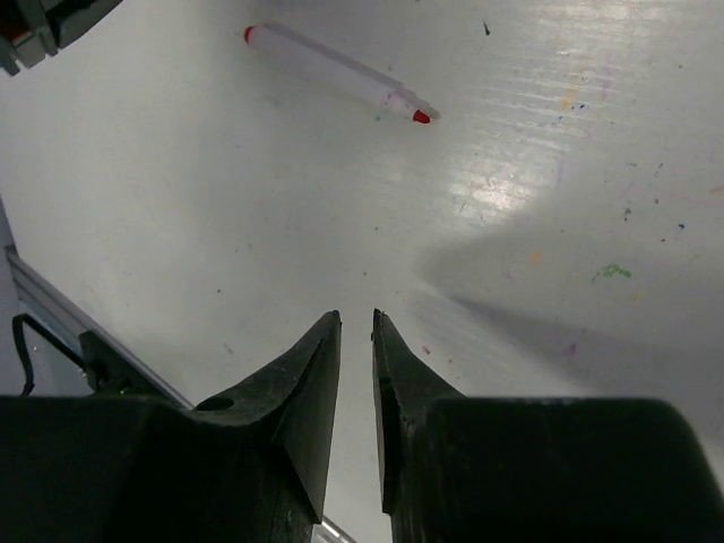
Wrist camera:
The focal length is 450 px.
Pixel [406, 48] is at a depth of 5.7 inches.
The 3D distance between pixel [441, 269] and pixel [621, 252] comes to 2.4 inches.
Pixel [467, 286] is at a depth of 6.3 inches.
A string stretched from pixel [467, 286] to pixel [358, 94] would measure 3.2 inches.
